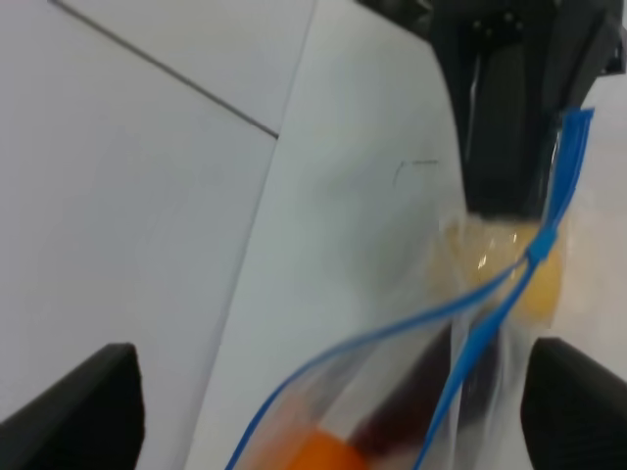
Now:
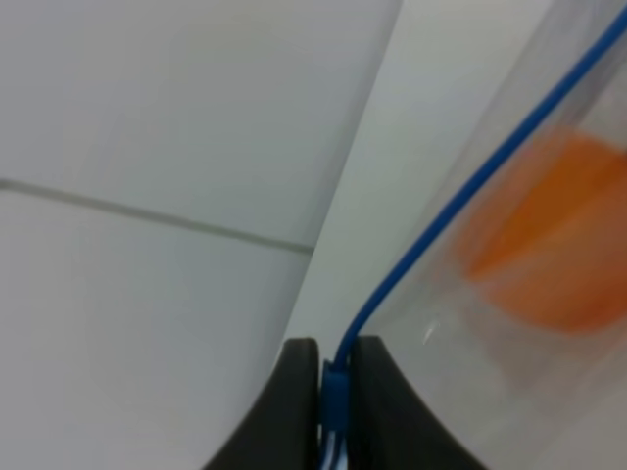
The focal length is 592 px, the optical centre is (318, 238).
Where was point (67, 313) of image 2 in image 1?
out of view
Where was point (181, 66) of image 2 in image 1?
out of view
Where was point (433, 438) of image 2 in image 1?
on the gripper
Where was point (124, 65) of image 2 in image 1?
out of view
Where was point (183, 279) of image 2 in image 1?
out of view
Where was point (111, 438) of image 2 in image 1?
out of view
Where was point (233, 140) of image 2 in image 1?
out of view
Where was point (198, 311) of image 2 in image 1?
out of view
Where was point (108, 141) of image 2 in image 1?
out of view
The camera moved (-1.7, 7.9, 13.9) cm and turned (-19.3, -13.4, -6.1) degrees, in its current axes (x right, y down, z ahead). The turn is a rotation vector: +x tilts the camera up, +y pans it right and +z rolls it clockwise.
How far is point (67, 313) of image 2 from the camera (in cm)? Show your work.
In image 1: out of view, so can't triangulate
Depth by eye ≈ 31.4 cm
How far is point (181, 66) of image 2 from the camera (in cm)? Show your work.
In image 1: out of view, so can't triangulate
Depth by eye ≈ 26.9 cm
